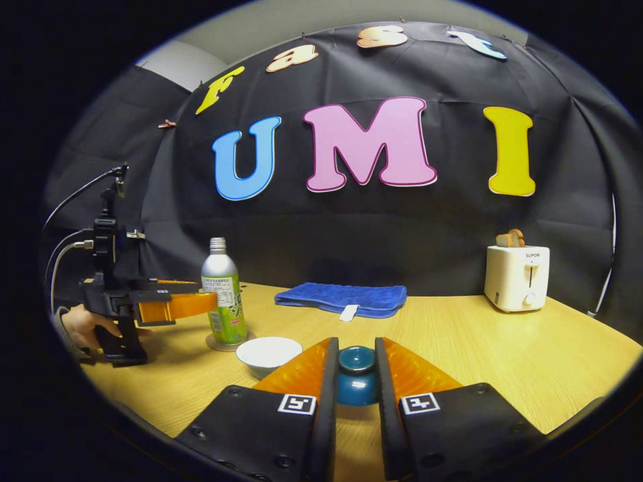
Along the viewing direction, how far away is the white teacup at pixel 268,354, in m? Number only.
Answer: 0.224
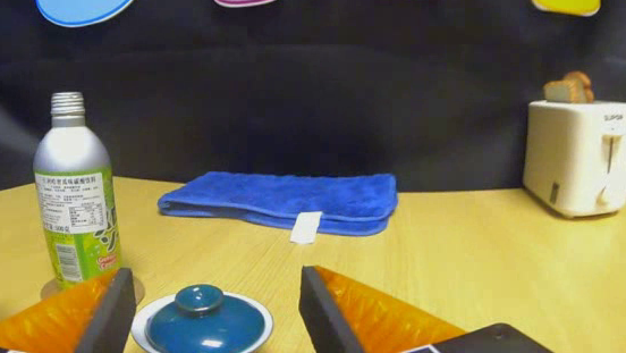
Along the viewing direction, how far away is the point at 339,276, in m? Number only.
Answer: 0.146
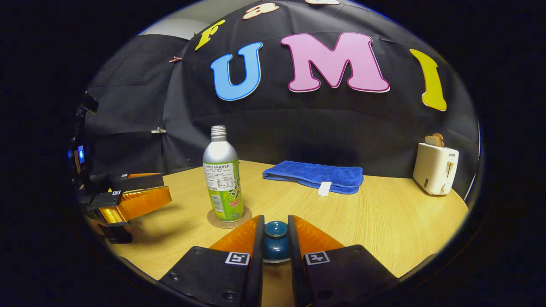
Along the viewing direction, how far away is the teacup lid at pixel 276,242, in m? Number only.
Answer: 0.097
